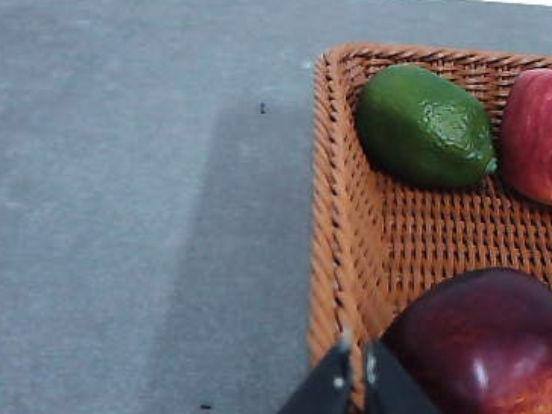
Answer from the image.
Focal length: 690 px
<question>Edge to edge, how wide is the green fruit at <423, 129>, in mm? Just the number.</question>
<answer>57</answer>
<question>From where this photo was taken, how far away is the green fruit at <423, 129>, in mm? Just the number.</question>
<answer>350</answer>
<question>Please, the length of the green fruit at <423, 129>, in mm? Just the number.</question>
<answer>80</answer>
